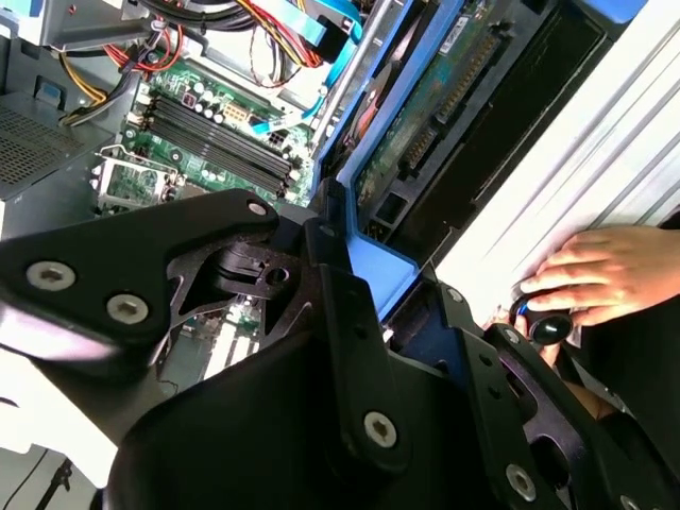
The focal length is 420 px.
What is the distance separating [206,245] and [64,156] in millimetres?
316

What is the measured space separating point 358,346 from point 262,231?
1.70 inches

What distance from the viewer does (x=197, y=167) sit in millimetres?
400

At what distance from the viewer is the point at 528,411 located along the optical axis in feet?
0.344

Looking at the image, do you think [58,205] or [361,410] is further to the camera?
[58,205]

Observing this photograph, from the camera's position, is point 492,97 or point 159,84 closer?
point 492,97

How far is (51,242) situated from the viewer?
71mm

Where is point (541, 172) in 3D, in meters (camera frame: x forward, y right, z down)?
(0.417, 0.203, -0.081)

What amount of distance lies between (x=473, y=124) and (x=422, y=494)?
0.094 meters

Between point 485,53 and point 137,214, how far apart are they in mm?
96

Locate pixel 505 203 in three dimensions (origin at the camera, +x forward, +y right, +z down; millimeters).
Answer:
(434, 173, -52)

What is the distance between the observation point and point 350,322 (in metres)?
0.084

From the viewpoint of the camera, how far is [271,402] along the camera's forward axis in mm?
69

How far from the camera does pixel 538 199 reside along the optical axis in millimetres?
431

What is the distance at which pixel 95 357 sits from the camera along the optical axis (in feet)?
0.207

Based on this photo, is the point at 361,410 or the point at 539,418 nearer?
the point at 361,410

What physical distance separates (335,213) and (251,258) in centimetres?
4.0

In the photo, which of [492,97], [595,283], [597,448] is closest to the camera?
[597,448]

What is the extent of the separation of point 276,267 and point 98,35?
243 mm

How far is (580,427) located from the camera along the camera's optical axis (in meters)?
0.094

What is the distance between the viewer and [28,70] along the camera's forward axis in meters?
0.367

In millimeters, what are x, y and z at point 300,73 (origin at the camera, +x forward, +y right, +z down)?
(362, -32, -155)

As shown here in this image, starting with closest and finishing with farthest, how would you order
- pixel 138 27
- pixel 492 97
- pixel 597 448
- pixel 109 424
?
pixel 109 424, pixel 597 448, pixel 492 97, pixel 138 27
